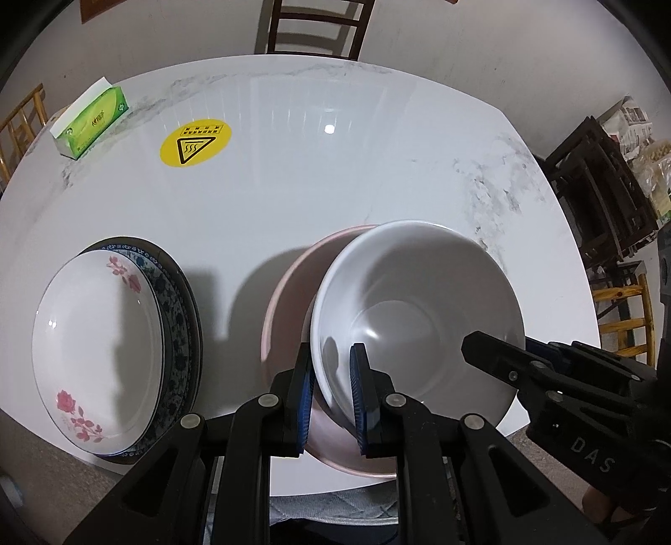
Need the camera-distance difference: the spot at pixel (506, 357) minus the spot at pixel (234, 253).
-0.121 m
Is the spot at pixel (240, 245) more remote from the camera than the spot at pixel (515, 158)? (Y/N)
N
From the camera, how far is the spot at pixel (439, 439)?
0.062 m
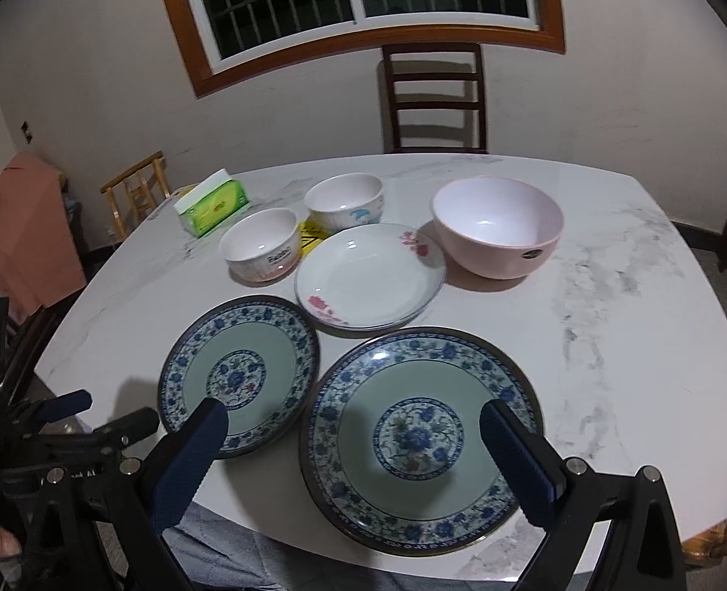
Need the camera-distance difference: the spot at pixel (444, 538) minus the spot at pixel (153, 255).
-0.392 m
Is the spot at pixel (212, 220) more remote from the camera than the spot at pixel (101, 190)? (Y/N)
N
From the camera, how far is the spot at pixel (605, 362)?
0.239 m
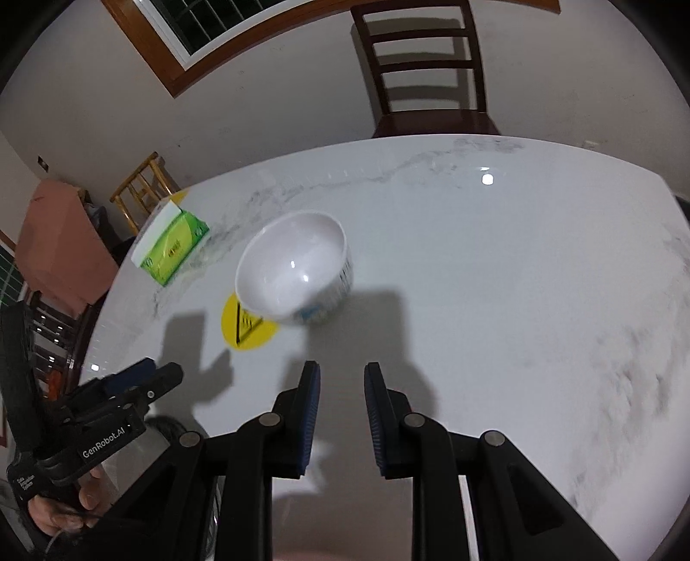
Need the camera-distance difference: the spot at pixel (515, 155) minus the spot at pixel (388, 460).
0.215 m
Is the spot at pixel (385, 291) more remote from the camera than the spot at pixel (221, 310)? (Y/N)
N
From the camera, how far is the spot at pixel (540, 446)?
0.139 m
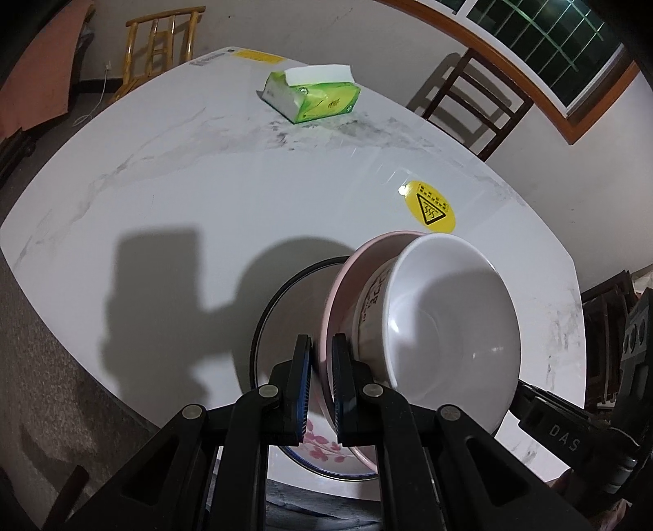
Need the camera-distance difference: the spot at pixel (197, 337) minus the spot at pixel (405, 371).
0.038 m
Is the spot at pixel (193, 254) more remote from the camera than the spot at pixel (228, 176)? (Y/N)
N
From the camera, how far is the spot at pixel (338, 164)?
0.316 m
